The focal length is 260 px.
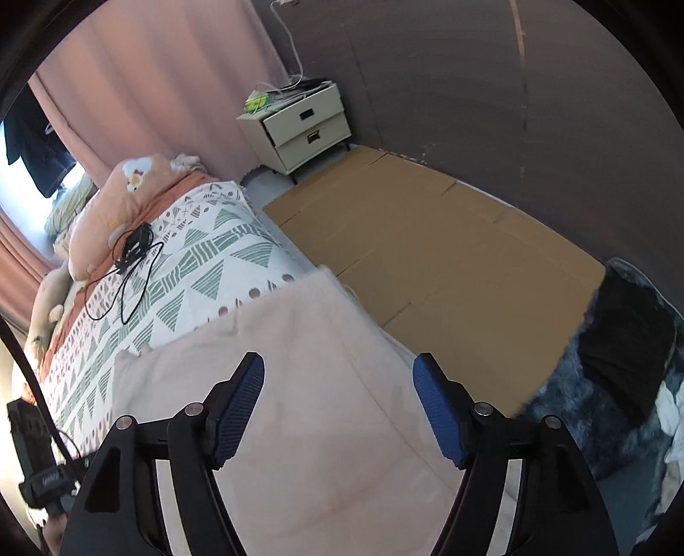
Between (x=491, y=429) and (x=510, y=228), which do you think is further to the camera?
(x=510, y=228)

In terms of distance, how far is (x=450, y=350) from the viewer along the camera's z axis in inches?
26.13

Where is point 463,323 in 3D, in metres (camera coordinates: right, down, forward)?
(0.339, 0.085, 0.690)

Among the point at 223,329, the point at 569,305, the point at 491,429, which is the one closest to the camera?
the point at 491,429

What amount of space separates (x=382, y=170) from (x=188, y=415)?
1.302 meters

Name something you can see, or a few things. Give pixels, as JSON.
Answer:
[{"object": "nightstand", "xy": [303, 126]}, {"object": "pillow", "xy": [115, 201]}]

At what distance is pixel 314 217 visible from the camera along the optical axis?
1114 millimetres

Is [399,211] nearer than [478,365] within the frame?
No

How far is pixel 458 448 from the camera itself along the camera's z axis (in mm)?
66

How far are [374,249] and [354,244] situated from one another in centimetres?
7.8

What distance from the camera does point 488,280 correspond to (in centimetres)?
73.5

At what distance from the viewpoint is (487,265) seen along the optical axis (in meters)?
0.762

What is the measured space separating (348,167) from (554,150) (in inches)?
38.15

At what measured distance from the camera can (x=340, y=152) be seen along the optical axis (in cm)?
142.1

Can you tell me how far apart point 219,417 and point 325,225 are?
103.4 cm

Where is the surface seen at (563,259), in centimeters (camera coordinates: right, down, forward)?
(75.0, -10.9, 68.7)

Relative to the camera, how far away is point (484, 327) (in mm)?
663

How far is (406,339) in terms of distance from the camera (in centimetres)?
72.0
